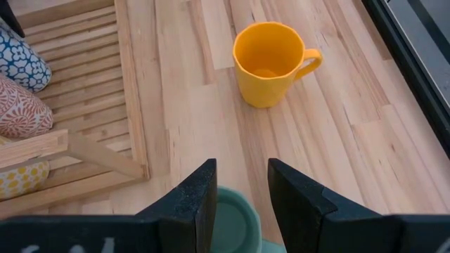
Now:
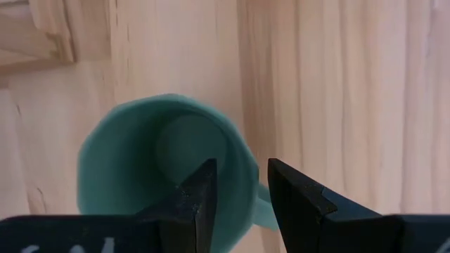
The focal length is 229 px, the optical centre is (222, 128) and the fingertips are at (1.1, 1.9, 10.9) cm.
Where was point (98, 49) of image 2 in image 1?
[163, 170]
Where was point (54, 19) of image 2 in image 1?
[143, 157]
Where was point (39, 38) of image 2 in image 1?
[136, 166]
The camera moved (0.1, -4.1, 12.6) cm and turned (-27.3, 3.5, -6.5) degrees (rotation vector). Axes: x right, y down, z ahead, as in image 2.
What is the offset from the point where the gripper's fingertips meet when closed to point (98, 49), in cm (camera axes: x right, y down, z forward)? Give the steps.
In image 1: (163, 170)
Lens distortion: small
Without the rotation = (163, 170) rotated by (27.3, -3.5, 6.5) degrees = (147, 50)
Disparity in x = 147 - 98 = 49 px
Pixels from centre = 147 - 222 = -75 px
Depth = (focal length * move right - pixels from centre * move ahead) / disparity = (229 * 0.1 - (-75) * 12.6) / 49 = (22.9 - (-945)) / 49 = 967.9 / 49 = 19.8 cm
Right of the camera ≈ -10.9 cm
Down from the camera ≈ -6.9 cm
From the fingertips = (right, down, depth) - fingertips = (-10.9, -6.9, 19.8) - (1.1, 1.9, 10.9) = (-12.0, -8.8, 8.9) cm
Would closing now pinch that exact spot? no
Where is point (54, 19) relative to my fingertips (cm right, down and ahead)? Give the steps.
In image 1: (143, 157)
Lens distortion: small
Without the rotation = (143, 157) rotated by (27.3, -3.5, 6.5) degrees = (124, 32)
Disparity in x = 124 - 54 = 70 px
Pixels from centre = 124 - 222 = -98 px
Depth = (focal length * move right - pixels from centre * move ahead) / disparity = (229 * 0.1 - (-98) * 12.6) / 70 = (22.9 - (-1234.8)) / 70 = 1257.7 / 70 = 18.0 cm
Right of the camera ≈ -13.5 cm
Down from the camera ≈ -8.6 cm
From the fingertips = (right, down, depth) - fingertips = (-13.5, -8.6, 18.0) - (1.1, 1.9, 10.9) = (-14.6, -10.5, 7.1) cm
Would closing now pinch that exact spot? no
